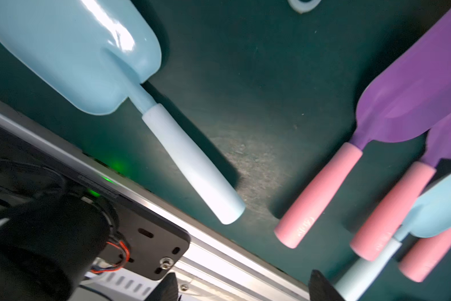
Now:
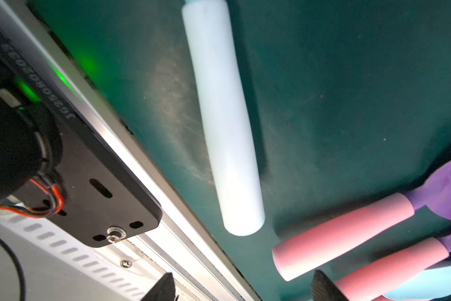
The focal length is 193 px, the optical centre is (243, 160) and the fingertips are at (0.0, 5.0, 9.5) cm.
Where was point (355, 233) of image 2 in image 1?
[326, 189]
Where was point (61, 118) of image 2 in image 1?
[112, 199]
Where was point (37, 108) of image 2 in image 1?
[100, 199]
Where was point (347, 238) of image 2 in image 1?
[322, 195]
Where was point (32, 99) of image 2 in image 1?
[96, 195]
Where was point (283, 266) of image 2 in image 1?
[285, 237]
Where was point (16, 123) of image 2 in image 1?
[93, 211]
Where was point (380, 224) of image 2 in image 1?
[341, 173]
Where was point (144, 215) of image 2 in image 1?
[178, 242]
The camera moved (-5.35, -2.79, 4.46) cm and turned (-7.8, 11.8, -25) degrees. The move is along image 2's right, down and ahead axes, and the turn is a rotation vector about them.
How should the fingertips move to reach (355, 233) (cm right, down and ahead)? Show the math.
Match in image 1: (326, 189)
Lens distortion: small
Corrected for the turn = (326, 189) rotated by (7.8, -11.8, 25) degrees = (269, 184)
Parallax in x = 269 − 355 = -86 px
Pixels from centre = 269 − 243 = 26 px
Depth = (focal length × move right − pixels from centre × move ahead) ÷ parallax = (193 × (-5.35) − 26 × 4.46) ÷ (-86) = (-1032.55 − 115.96) ÷ (-86) = -1148.51 ÷ (-86) = 13.4 cm
Right of the camera ≈ 7.8 cm
Down from the camera ≈ 4.7 cm
Offset = (right, down, depth) − fingertips = (7.8, 4.7, 13.4) − (0.0, 5.0, 9.5) = (7.8, -0.3, 3.9) cm
If I closed now, would that point be between the fingertips? no
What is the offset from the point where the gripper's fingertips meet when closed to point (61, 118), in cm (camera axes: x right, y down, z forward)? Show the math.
Match in image 1: (112, 199)
Lens distortion: small, but non-square pixels can throw off triangulation
Estimated depth ≈ 9.6 cm
Right of the camera = (x − centre x) × depth ÷ focal length = (61 − 243) × 9.6 ÷ 193 = -9.1 cm
Down from the camera = (y − centre y) × depth ÷ focal length = (118 − 160) × 9.6 ÷ 193 = -2.1 cm
Offset = (right, down, depth) − fingertips = (-9.1, -2.1, 9.6) − (0.0, 5.0, 9.5) = (-9.1, -7.1, 0.1) cm
If I closed now, would that point be between the fingertips? no
